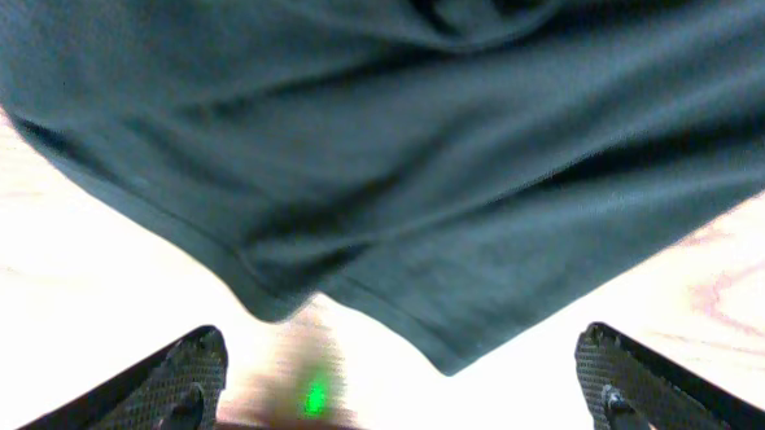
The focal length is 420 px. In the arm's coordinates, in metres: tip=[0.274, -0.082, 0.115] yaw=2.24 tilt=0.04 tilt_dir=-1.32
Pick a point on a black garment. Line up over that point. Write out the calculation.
Black garment: at (420, 139)
Where the gripper would land: (411, 158)
Gap right in the picture: about 0.005 m
Gap up in the picture: about 0.010 m
Picture right, in the arm's axes = (cos(yaw), sin(yaw)) = (cos(2.24), sin(2.24)) = (-0.620, 0.784)
Picture up, in the arm's axes = (-sin(yaw), cos(yaw)) = (-0.784, -0.620)
Move = gap right * picture right + gap up * picture up = 0.005 * (-0.620, 0.784) + 0.010 * (-0.784, -0.620) = (-0.011, -0.002) m
New position = tip + move = (0.274, -0.082) + (-0.011, -0.002) = (0.263, -0.084) m
Distance to move = sqrt((-0.011)^2 + (-0.002)^2) = 0.011 m
Lined up already (within 0.02 m)? 0.011 < 0.02, so yes
